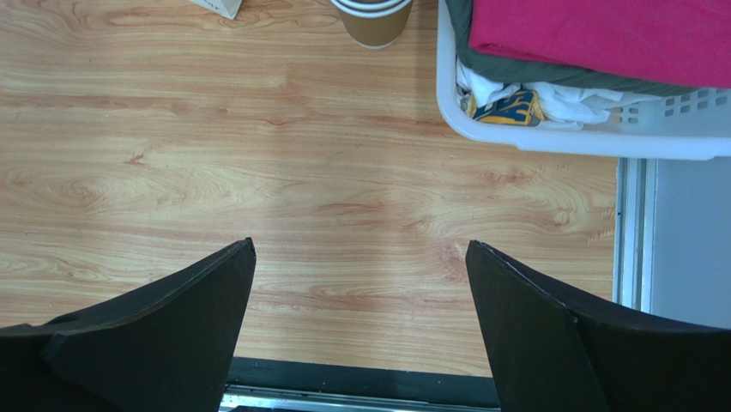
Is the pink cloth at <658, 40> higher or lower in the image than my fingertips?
Higher.
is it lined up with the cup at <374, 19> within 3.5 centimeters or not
Yes.
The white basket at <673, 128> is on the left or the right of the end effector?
Right.
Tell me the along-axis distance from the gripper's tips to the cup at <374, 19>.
23.4 centimeters.
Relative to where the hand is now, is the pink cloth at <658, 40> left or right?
Right.
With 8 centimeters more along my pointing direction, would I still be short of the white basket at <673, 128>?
Yes.
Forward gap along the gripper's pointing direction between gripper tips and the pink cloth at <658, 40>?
17.1 centimeters.
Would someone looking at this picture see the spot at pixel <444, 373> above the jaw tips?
No.
